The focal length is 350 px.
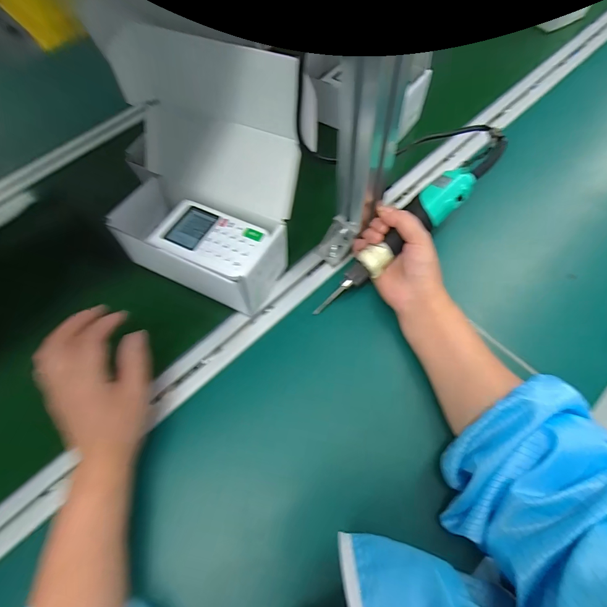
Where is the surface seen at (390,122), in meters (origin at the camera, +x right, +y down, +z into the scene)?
(0.074, -0.155, 0.298)

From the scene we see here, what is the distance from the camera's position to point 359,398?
399 millimetres

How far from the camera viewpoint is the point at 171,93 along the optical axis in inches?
14.08

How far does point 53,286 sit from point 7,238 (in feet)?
0.650

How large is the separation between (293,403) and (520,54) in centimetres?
81.6

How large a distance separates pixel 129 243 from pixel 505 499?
45.3 centimetres

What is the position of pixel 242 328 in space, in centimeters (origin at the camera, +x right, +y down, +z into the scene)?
(-7.3, 3.0, 41.7)

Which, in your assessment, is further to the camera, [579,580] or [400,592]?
[400,592]

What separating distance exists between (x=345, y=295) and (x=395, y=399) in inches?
5.12

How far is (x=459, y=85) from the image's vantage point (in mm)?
723

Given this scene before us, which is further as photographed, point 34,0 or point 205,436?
point 34,0

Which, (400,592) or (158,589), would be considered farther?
(158,589)

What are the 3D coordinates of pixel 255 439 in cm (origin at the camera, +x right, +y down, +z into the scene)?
(-5.4, 15.2, 38.8)

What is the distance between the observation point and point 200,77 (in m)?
0.343

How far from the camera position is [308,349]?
411mm

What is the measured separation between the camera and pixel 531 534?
9.92 inches

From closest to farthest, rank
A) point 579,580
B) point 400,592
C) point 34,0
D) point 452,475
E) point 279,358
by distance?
point 579,580
point 400,592
point 452,475
point 279,358
point 34,0

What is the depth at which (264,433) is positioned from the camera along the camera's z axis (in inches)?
15.43

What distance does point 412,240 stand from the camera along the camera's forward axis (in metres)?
0.363

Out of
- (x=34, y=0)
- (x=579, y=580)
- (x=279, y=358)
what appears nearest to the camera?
(x=579, y=580)

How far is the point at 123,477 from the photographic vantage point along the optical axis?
1.063 feet

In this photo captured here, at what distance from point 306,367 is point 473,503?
0.205 metres

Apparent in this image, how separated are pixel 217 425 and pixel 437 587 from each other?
246 millimetres
